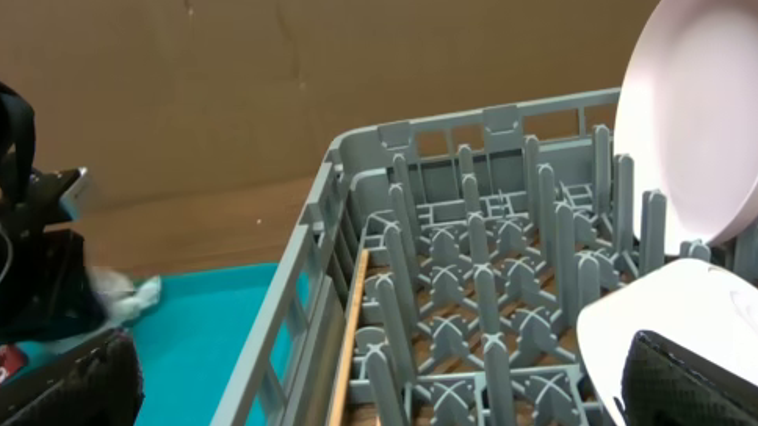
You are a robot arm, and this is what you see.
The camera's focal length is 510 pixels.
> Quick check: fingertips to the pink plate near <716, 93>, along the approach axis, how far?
It's 23.9 centimetres.
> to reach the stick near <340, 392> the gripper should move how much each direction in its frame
It needs 2.4 centimetres left, 17.1 centimetres down and 14.5 centimetres forward.
